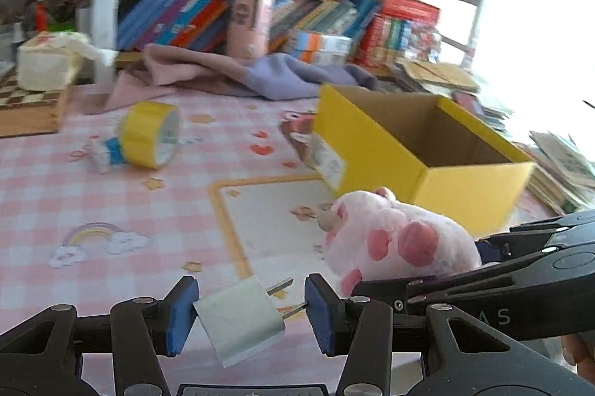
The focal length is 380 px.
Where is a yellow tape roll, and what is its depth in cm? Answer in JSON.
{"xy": [148, 135], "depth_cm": 41.5}
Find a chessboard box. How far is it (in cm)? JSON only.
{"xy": [11, 110], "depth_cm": 46.3}
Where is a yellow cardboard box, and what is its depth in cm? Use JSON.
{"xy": [444, 174], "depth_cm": 33.3}
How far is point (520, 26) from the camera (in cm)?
122.3
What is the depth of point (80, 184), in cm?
41.9
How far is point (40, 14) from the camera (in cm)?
58.5
